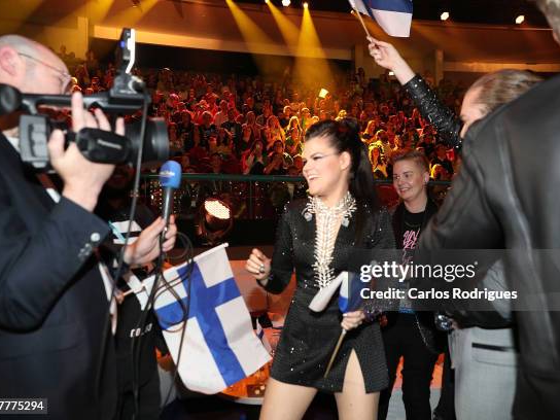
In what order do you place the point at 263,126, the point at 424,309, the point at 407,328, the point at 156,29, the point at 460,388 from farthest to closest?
1. the point at 156,29
2. the point at 263,126
3. the point at 407,328
4. the point at 424,309
5. the point at 460,388

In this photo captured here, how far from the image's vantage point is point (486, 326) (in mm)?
1974

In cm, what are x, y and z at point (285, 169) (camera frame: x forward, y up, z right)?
(903, 69, 10)

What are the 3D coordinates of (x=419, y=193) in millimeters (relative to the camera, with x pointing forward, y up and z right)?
(3648, 117, 959)

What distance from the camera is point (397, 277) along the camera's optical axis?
8.88ft

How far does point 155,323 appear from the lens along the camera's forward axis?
268 cm

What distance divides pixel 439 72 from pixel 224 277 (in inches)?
687

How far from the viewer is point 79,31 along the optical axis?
1451 cm

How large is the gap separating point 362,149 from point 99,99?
1644 millimetres

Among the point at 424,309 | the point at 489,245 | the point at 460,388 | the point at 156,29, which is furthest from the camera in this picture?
the point at 156,29

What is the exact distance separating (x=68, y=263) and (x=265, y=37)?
16.6m

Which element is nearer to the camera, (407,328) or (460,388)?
(460,388)

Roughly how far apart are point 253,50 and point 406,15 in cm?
1440

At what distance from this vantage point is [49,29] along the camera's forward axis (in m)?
14.3

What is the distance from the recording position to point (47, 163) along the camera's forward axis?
143 cm

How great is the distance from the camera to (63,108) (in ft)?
5.08

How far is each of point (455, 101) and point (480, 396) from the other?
14.4 metres

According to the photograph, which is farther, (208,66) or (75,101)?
(208,66)

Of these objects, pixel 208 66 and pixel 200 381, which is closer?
pixel 200 381

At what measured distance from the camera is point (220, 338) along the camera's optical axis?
2716 mm

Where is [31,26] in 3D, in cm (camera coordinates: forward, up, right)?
(1427, 486, -657)

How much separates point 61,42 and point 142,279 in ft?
44.9

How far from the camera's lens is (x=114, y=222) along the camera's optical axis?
2.54m
